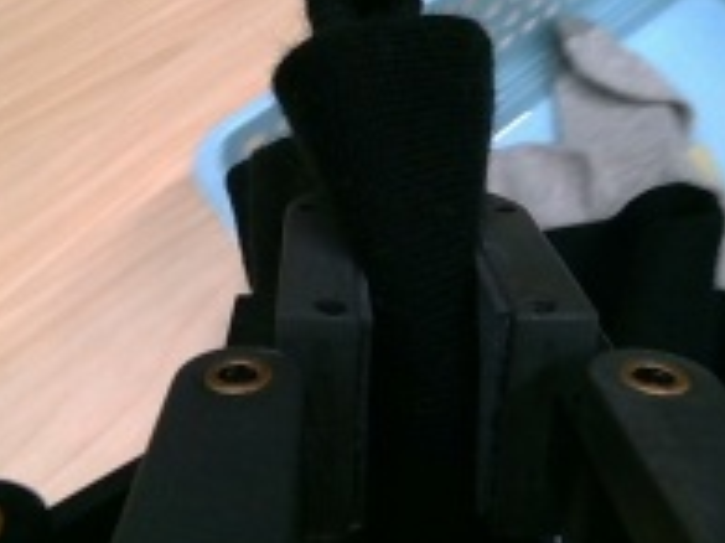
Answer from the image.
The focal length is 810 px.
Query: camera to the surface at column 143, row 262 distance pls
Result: 33.8 centimetres.
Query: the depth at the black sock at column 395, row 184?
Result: 9.2 centimetres.
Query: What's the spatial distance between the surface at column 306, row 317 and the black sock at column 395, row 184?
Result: 2.0 centimetres.
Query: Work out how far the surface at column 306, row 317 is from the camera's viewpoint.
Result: 8.3 centimetres.
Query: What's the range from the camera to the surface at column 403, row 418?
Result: 9.2 centimetres.
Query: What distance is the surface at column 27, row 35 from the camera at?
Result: 38.1 centimetres.
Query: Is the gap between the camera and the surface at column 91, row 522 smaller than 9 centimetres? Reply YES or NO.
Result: YES.
